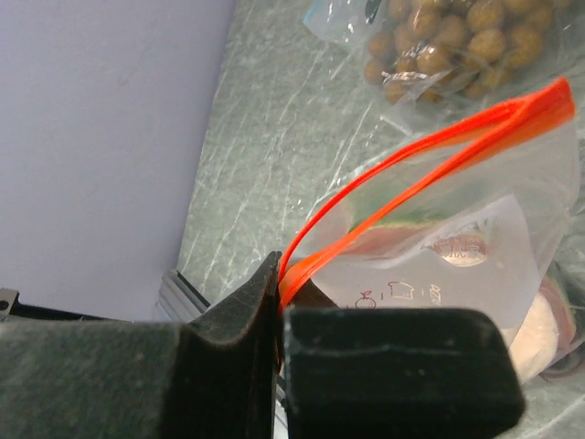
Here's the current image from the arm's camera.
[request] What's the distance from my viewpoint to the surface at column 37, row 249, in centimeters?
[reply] roughly 58.8 centimeters
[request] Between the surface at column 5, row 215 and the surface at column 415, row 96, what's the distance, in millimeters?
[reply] roughly 618 millimeters
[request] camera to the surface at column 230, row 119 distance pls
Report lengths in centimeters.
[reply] roughly 60.8 centimeters
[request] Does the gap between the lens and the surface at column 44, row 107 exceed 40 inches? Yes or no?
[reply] no
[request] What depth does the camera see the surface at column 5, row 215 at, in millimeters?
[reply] roughly 550 millimeters
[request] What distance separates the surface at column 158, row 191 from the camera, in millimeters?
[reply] roughly 683 millimeters
